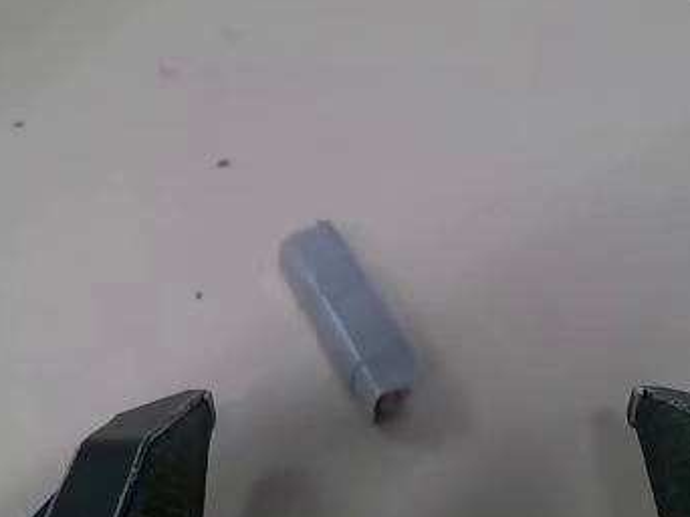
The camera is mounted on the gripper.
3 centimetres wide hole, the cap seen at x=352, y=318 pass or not yes
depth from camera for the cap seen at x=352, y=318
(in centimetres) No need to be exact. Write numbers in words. twelve centimetres
